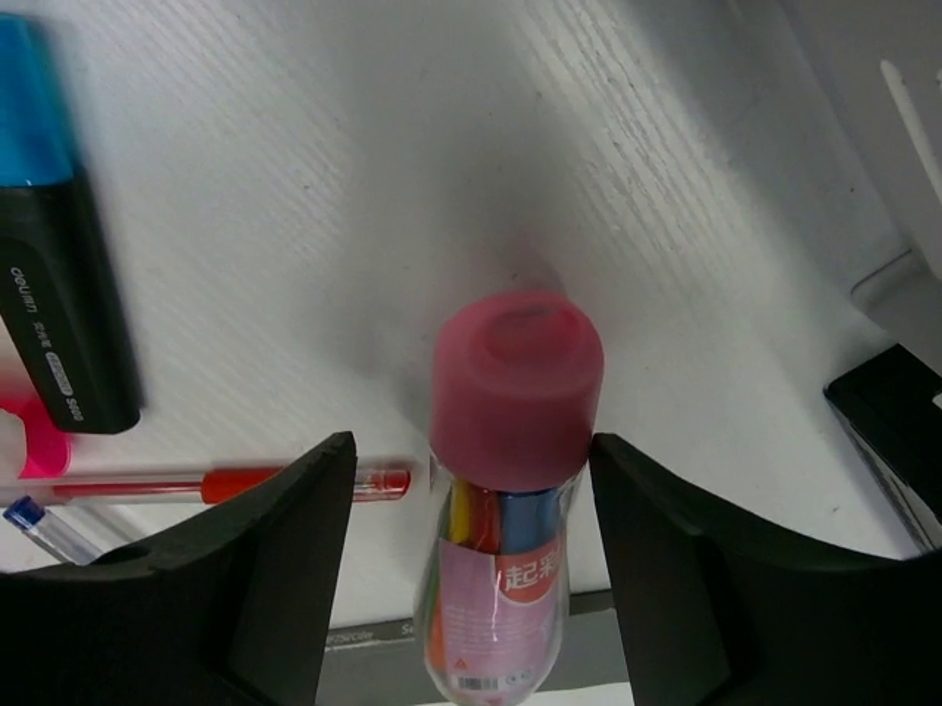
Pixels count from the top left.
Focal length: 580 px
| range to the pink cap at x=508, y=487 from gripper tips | 0.02 m |
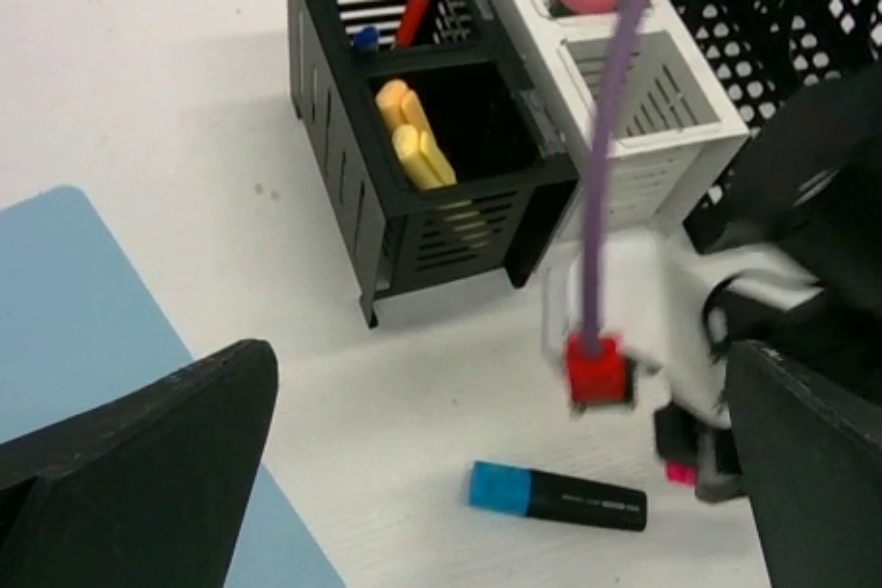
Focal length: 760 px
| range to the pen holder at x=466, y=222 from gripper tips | 0.26 m |
